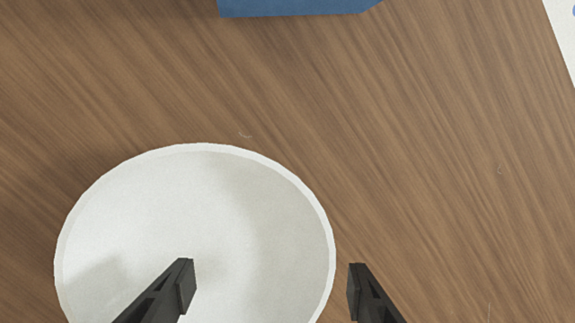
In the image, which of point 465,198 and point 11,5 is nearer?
point 11,5

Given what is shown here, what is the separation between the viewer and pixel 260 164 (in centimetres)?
12.0

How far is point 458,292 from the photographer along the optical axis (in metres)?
0.185

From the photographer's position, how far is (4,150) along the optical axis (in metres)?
0.125

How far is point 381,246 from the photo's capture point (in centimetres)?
16.7

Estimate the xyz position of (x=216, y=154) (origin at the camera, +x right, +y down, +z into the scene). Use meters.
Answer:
(-0.029, -0.003, 0.120)

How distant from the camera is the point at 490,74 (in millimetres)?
153

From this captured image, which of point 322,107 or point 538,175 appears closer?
point 322,107

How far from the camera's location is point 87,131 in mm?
128

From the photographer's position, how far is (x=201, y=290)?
0.494 feet

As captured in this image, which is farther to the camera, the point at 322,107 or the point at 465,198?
the point at 465,198

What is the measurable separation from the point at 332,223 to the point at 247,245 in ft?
0.151

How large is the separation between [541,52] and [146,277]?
0.229 meters

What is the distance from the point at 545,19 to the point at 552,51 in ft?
0.057

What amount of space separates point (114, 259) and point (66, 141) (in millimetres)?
56

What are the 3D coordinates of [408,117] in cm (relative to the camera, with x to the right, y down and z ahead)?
(6.1, -2.2, 15.1)

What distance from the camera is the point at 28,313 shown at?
0.143 metres
